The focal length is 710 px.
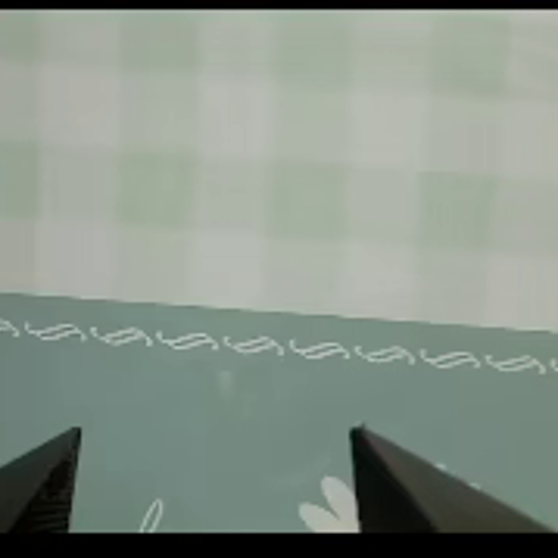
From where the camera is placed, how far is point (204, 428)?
0.393 metres

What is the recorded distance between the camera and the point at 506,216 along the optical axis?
40.0 centimetres

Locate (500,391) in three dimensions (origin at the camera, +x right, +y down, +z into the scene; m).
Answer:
(0.122, 0.063, 0.408)

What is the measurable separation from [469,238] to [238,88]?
14.7cm

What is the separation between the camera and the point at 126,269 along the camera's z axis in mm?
381

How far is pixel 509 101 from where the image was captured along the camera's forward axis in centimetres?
39.5

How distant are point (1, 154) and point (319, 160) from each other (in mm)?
169

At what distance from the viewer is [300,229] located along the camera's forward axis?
0.389 meters

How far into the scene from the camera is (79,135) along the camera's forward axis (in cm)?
37.3

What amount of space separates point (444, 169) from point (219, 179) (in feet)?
0.392

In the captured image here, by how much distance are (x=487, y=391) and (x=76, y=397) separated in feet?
0.748

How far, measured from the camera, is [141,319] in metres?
0.385

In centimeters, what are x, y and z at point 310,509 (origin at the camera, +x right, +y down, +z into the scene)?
(1.8, 13.1, 40.4)

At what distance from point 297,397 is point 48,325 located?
143 mm

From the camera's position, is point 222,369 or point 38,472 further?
point 222,369

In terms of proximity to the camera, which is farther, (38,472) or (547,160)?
(547,160)

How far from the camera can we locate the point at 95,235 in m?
0.378

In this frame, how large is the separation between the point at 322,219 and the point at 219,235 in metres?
0.056

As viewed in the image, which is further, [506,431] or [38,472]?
[506,431]

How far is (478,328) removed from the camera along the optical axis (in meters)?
0.404

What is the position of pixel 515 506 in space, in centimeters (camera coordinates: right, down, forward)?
(13.2, 12.8, 41.1)
